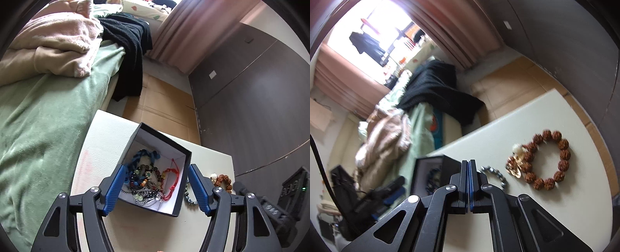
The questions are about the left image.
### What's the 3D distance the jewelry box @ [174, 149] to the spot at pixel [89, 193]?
Approximately 0.159 m

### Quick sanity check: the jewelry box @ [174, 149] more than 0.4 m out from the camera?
No

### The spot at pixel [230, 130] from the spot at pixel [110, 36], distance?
Approximately 0.898 m

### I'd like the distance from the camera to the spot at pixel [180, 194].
Approximately 0.164 m

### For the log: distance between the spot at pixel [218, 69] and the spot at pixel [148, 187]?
Approximately 1.267 m

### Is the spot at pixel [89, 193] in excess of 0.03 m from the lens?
Yes

